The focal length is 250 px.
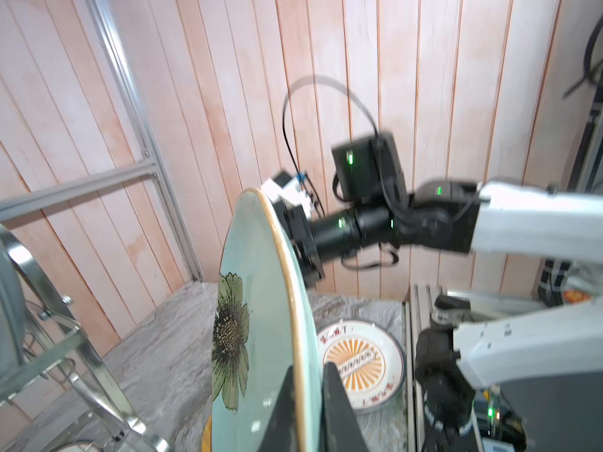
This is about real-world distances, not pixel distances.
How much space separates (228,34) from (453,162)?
0.582 meters

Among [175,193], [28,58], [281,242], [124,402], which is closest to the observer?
[281,242]

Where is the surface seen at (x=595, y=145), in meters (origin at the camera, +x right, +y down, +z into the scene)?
(0.504, -0.130, 0.417)

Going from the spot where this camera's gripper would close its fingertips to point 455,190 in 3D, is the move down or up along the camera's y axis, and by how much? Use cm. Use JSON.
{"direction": "up", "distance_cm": 8.9}

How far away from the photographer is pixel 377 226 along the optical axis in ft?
0.973

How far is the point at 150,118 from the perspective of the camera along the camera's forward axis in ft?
2.479

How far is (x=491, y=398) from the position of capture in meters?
0.401

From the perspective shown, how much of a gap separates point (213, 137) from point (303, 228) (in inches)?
21.53

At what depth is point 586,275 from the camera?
1.894 ft

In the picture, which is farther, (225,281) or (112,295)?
(112,295)

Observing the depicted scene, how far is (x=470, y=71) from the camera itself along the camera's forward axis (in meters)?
0.477

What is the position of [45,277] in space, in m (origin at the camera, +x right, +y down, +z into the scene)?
(-0.239, 0.045, 0.245)

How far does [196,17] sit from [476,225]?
71.8 centimetres

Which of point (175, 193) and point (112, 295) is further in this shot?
point (175, 193)

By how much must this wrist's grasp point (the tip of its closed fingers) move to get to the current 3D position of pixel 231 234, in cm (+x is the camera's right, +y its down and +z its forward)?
(-5.7, -4.7, 10.9)

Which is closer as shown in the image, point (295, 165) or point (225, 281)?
point (225, 281)

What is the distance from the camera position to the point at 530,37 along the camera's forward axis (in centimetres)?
43.1

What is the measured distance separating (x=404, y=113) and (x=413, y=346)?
46.8 centimetres

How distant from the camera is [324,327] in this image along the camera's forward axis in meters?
0.594

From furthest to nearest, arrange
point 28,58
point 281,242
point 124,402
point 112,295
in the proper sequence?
point 112,295 → point 28,58 → point 124,402 → point 281,242

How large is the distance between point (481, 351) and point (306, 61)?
598 millimetres

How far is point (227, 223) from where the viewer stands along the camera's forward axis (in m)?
0.826

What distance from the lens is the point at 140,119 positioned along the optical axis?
738mm

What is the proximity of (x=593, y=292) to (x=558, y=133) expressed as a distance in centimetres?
35.7

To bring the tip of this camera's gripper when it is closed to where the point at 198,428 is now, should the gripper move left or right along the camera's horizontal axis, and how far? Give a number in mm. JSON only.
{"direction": "left", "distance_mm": 186}

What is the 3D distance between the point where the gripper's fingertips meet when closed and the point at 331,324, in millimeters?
526

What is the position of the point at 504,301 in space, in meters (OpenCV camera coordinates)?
(0.492, 0.171, 0.588)
